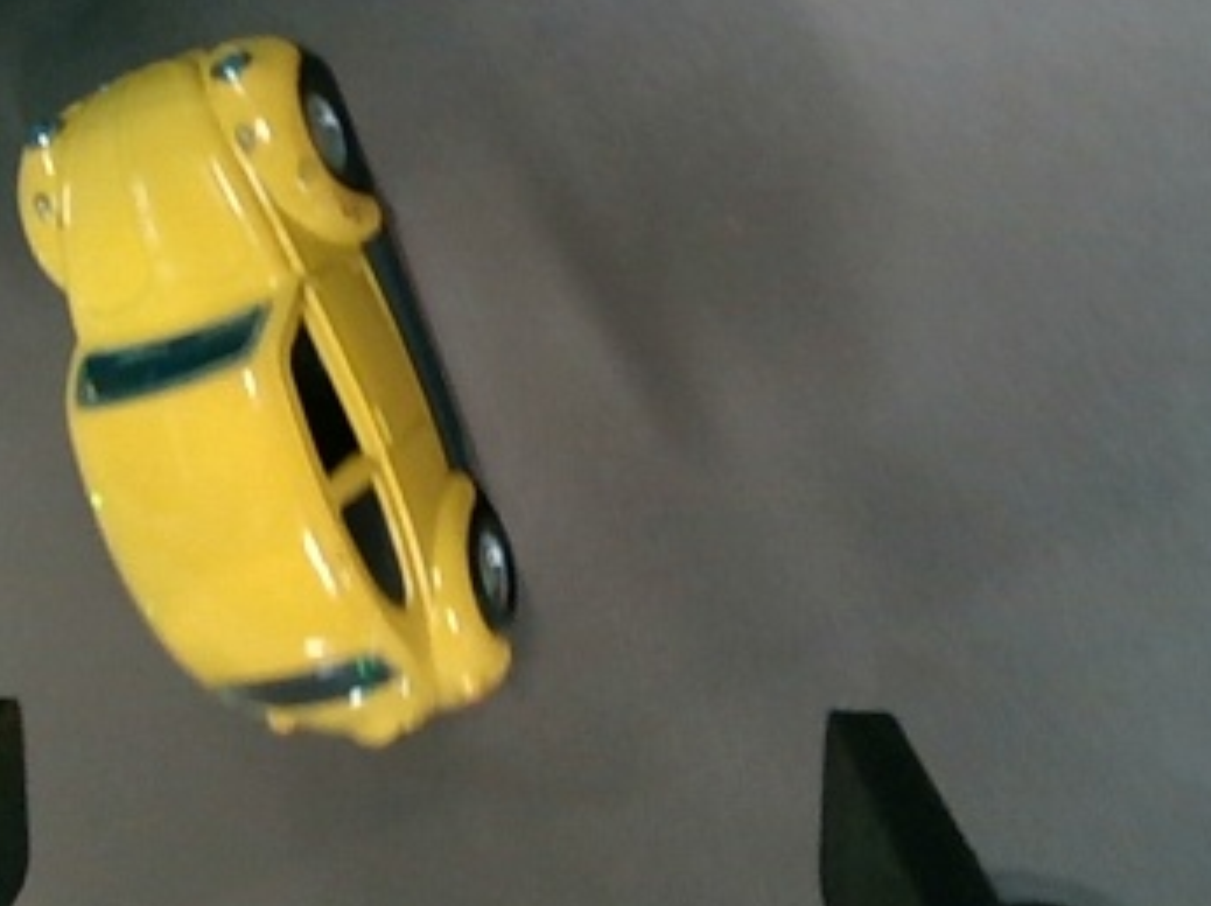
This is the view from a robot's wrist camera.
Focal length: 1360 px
1. Jaw opening for the car at x=309, y=547? No need to be exact. Tell me briefly.
Roughly 0.05 m.
2. Next: overall length of the car at x=309, y=547. No need to be exact. Tell me briefly.
0.10 m, roughly.
